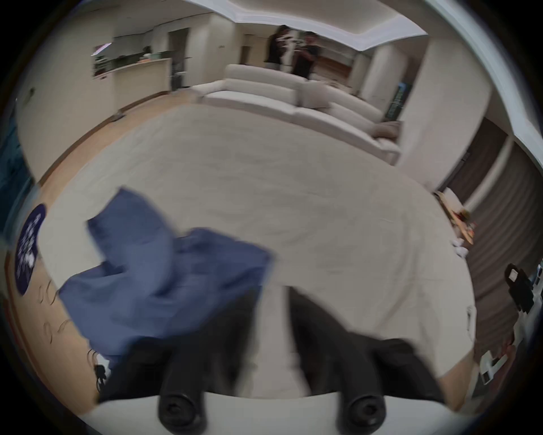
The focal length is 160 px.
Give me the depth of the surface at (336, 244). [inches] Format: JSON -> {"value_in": 13.3}
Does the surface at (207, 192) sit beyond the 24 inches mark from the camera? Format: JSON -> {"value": false}
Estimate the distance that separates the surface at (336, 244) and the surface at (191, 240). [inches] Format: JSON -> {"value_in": 11.5}
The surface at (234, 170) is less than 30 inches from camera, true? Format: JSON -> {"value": true}
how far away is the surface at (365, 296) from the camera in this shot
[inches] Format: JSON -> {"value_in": 10.8}
